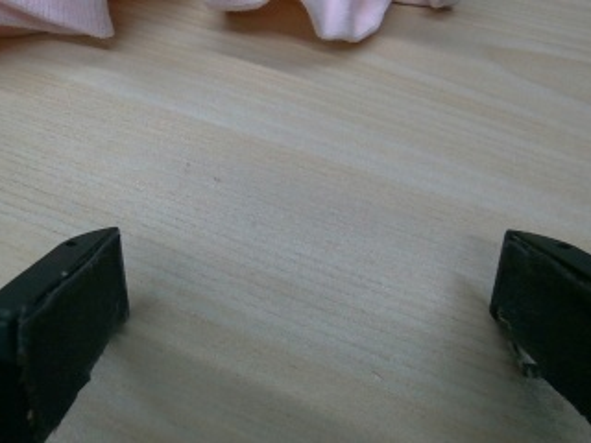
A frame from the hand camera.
Need depth of the spot at pixel (518, 56) from the camera. (Unit: cm) Just the number.
14.4
Which is nearer to the camera, would you say: the spot at pixel (588, 120) or the spot at pixel (85, 408)?
spot at pixel (85, 408)
Measure the spot at pixel (85, 408) to the spot at pixel (364, 274), straight line. (Unit: cm) Just the number.
7.3
what is distance of the spot at pixel (403, 311) to the camera
(Unit: cm) Just the number.
10.1
